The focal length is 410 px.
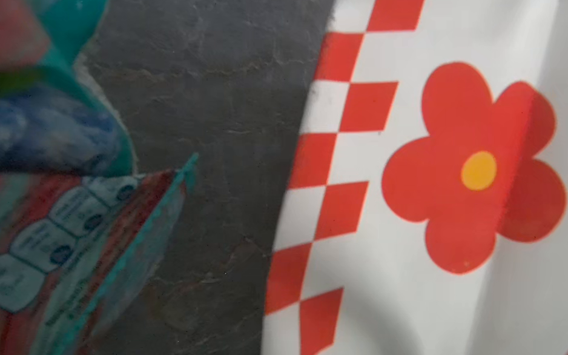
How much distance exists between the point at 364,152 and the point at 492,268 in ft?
0.14

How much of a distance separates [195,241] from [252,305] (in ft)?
0.11

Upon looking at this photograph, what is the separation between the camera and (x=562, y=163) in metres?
0.09

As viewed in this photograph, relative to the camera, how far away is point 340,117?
94 millimetres

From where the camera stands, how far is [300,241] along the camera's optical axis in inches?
3.68

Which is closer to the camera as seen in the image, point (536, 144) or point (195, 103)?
point (536, 144)

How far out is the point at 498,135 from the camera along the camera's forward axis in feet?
0.30

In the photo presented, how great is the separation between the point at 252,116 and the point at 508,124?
0.09 metres

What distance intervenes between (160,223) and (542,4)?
10.5cm

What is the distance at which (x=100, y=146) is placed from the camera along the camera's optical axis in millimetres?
91

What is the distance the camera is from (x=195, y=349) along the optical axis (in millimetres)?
147

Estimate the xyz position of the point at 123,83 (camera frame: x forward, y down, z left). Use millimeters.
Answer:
(129, -26, 46)

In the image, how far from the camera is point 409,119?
0.09m

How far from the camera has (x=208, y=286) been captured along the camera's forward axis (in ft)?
0.49

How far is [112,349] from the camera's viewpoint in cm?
13.1

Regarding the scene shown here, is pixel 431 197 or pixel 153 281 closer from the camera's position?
pixel 431 197

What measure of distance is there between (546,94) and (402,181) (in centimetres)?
4.1

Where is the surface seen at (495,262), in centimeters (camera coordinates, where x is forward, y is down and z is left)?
(9.6, 2.0, -5.4)

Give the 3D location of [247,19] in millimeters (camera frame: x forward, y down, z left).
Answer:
(154, -55, 12)

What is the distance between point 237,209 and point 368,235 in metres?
0.07
